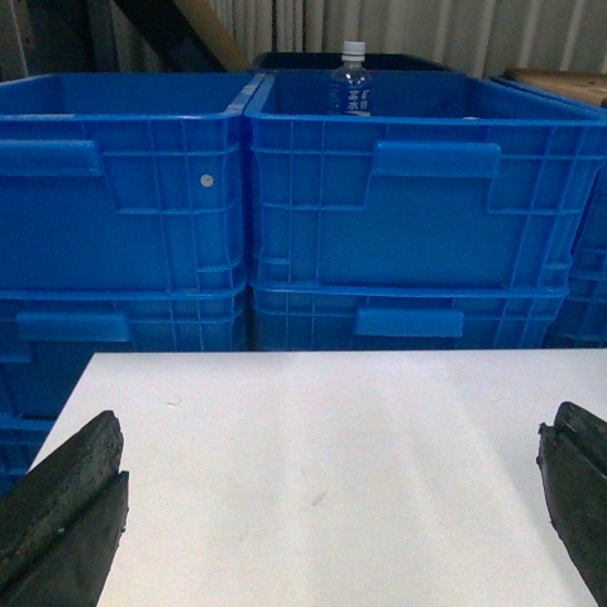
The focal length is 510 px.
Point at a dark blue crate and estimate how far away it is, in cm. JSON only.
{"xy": [329, 316], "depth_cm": 51.4}
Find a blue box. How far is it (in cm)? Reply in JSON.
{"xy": [20, 348], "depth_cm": 50.9}
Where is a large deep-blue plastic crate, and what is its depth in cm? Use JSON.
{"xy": [455, 189], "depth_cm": 45.0}
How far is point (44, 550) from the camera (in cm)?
7.4
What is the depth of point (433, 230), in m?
0.471
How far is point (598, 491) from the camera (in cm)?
8.7
